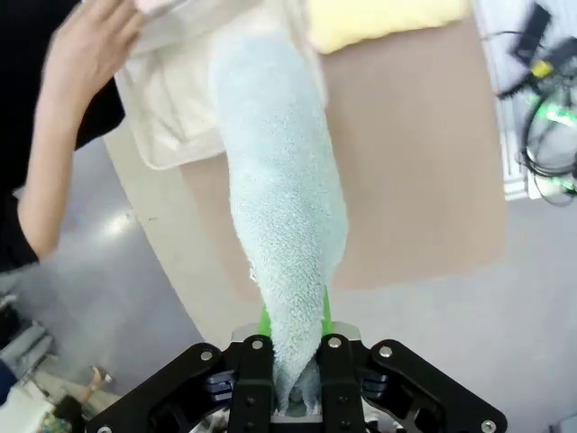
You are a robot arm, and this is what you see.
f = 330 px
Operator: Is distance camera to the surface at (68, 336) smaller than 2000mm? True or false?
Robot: false
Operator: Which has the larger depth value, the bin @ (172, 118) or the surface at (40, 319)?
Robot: surface at (40, 319)
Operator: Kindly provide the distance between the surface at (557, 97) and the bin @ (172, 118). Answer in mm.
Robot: 786
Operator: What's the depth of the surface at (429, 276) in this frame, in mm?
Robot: 616
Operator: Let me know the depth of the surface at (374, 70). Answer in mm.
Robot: 467
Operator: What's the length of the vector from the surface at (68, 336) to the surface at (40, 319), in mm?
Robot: 495
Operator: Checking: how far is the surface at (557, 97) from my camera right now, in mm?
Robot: 479
